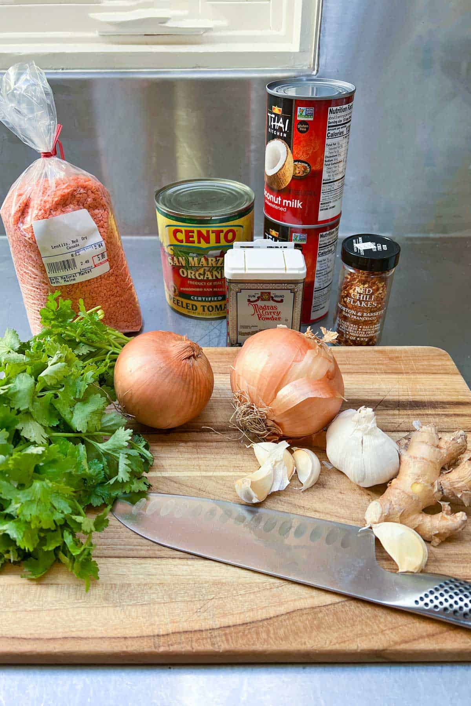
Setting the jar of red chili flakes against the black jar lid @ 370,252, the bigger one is the jar of red chili flakes.
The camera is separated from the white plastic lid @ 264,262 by 64 cm.
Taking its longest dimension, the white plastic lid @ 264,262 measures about 7 cm.
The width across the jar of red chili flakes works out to 5 cm.
